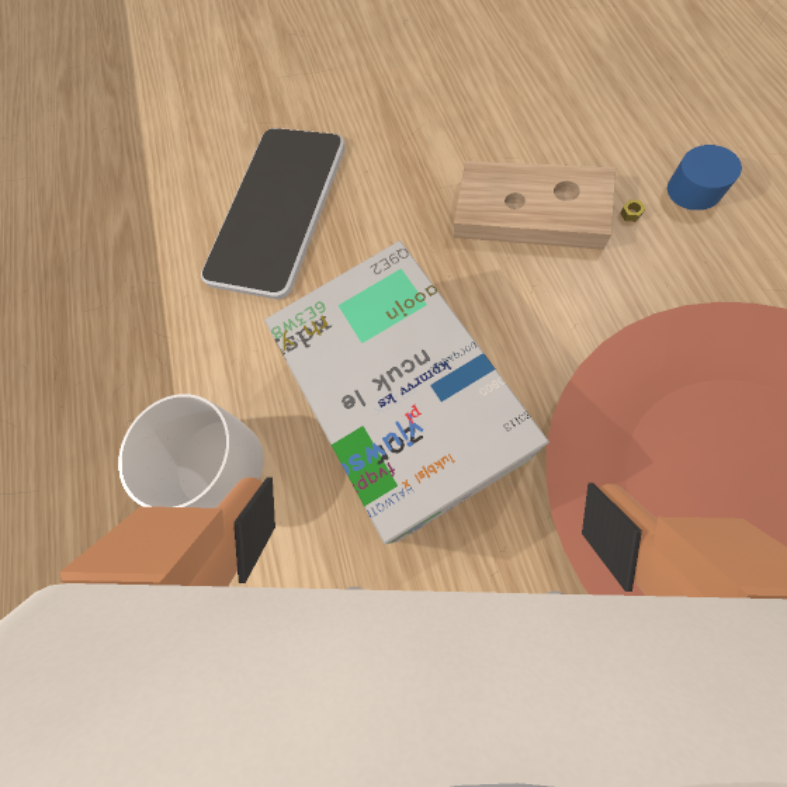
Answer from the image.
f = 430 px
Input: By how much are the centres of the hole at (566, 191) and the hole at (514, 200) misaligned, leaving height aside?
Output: ~3.6 cm.
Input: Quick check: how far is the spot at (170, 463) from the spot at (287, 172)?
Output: ~24.7 cm.
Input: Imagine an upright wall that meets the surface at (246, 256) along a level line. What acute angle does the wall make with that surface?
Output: ~90°.
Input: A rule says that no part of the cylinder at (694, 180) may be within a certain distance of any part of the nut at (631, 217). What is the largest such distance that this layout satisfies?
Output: ~2.4 cm.
